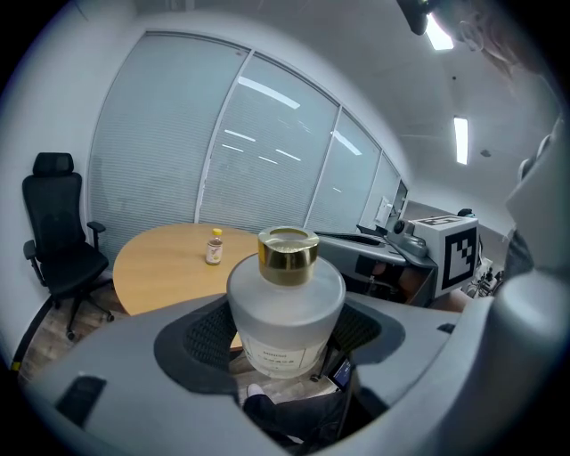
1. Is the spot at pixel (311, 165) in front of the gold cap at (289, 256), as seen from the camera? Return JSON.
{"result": false}
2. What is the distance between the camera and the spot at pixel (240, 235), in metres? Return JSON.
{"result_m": 1.026}
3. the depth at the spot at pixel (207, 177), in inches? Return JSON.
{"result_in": 37.4}
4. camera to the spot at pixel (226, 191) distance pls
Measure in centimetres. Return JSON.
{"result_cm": 105.3}
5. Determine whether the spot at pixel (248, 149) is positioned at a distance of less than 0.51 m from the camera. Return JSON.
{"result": false}
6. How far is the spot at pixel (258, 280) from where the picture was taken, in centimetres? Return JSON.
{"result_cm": 6.4}
